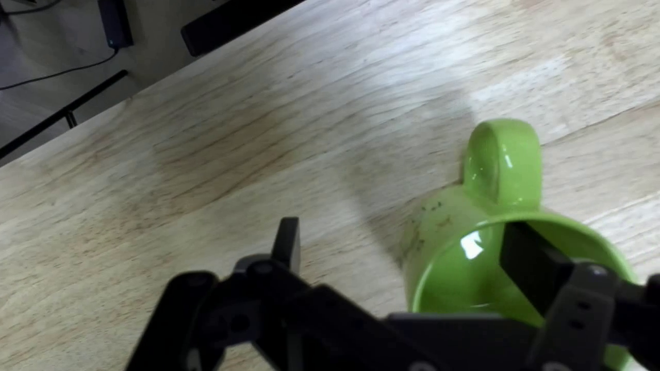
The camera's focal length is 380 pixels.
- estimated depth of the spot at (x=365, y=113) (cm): 23.6
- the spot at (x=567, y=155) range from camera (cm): 22.4
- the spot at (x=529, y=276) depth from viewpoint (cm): 13.9
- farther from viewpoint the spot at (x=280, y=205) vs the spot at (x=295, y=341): spot at (x=280, y=205)
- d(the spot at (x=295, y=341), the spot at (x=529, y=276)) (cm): 9.2
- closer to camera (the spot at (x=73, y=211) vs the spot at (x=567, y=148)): spot at (x=567, y=148)
